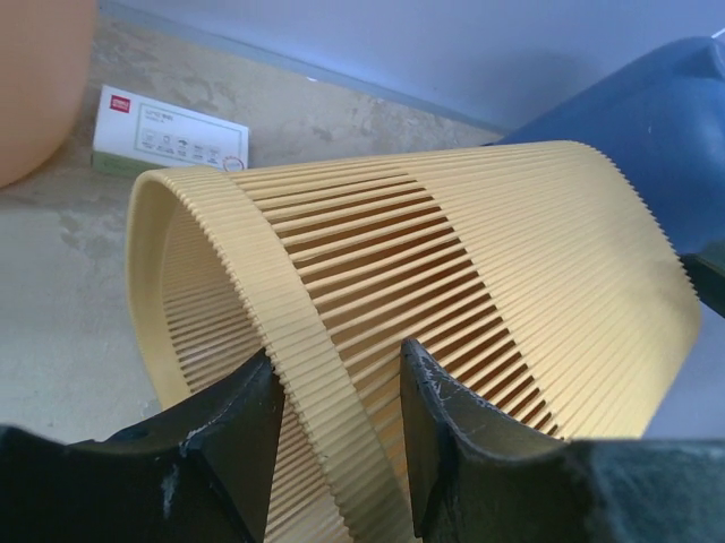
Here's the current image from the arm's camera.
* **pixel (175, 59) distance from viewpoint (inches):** 15.7
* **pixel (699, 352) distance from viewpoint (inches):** 21.8
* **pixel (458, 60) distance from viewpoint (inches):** 21.0
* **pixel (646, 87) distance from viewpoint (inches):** 15.3
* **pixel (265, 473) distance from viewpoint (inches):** 4.3
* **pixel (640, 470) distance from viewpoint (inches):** 1.3
